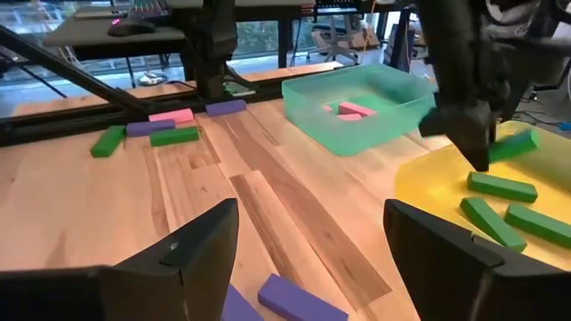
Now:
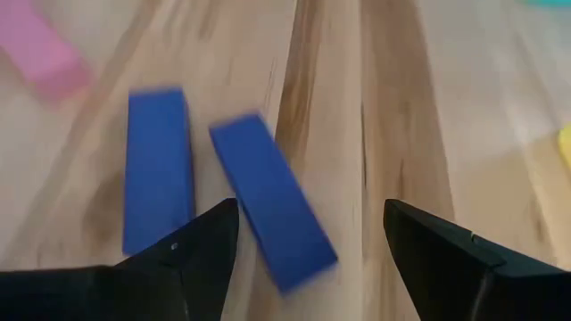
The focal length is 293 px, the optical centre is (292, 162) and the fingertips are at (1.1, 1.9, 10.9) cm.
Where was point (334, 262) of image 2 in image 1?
[348, 317]
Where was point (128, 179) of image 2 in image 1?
out of view
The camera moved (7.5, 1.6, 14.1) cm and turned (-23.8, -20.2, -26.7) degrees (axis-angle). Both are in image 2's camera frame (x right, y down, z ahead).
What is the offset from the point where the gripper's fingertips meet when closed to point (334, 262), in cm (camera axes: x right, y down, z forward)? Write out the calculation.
Same point in image 1: (348, 317)
Lens distortion: small
Without the rotation = (348, 317) rotated by (23.8, 20.2, 26.7) degrees = (399, 224)
Disparity in x = 399 - 334 = 65 px
Pixels from centre = 399 - 292 = 107 px
Depth = (focal length × move right - pixels from centre × move ahead) / disparity = (293 × 7.5 - 107 × 14.1) / 65 = (2197.5 - 1508.7) / 65 = 688.8 / 65 = 10.6 cm
Right of the camera = (x - centre x) × depth / focal length = (334 - 292) × 10.6 / 293 = 1.5 cm
Down from the camera = (y - centre y) × depth / focal length = (262 - 162) × 10.6 / 293 = 3.6 cm
Offset = (right, down, depth) - fingertips = (1.5, 3.6, 10.6) - (1.1, 1.9, 10.9) = (0.4, 1.7, -0.3) cm
Would the fingertips close on that exact spot? maybe
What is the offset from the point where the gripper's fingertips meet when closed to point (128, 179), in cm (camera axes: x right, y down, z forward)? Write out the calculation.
Same point in image 1: out of view, so can't triangulate
Depth ≈ 11.4 cm
Right of the camera = (x - centre x) × depth / focal length = (128 - 292) × 11.4 / 293 = -6.4 cm
Down from the camera = (y - centre y) × depth / focal length = (179 - 162) × 11.4 / 293 = 0.7 cm
Offset = (right, down, depth) - fingertips = (-6.4, 0.7, 11.4) - (1.1, 1.9, 10.9) = (-7.5, -1.2, 0.5) cm
Would the fingertips close on that exact spot? no
